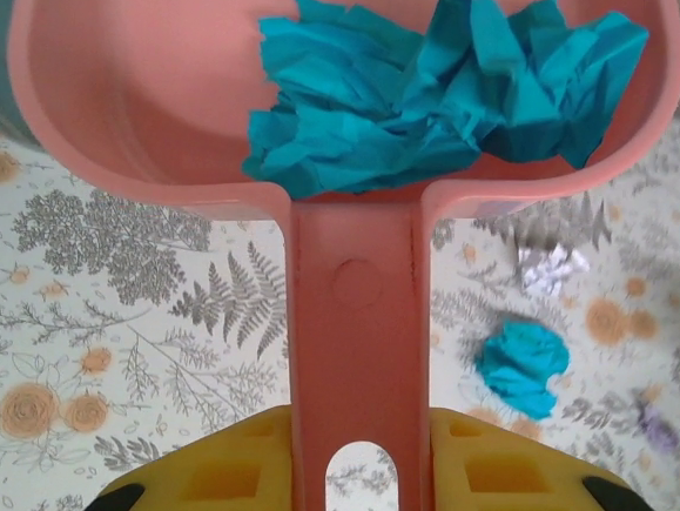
Depth check: which is nearer the camera, pixel [499, 251] or pixel [40, 415]?
Pixel [40, 415].
Between pixel [7, 254] and pixel [119, 68], what's closest to the camera?
Pixel [119, 68].
Say the depth of pixel [211, 260]. In cm, please. A rough figure will do. Write numbers in words.
Forty centimetres.
